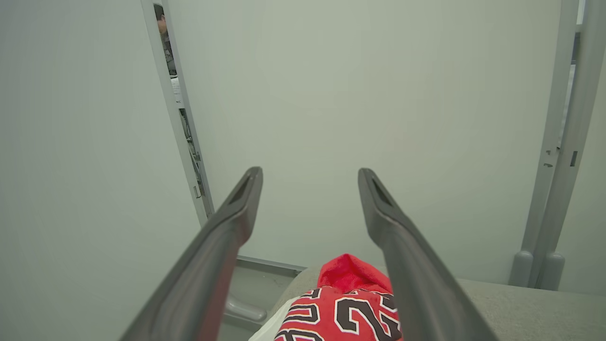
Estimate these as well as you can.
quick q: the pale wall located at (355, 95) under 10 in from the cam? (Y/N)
N.
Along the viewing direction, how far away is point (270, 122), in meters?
It's roughly 0.694 m from the lens.
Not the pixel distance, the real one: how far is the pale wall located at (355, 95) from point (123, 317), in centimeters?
Best guess: 71.7 cm.
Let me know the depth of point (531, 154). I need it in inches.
Its depth is about 19.2 in.
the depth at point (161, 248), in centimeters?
Looks like 53.2 cm.
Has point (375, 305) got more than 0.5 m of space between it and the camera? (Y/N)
N.
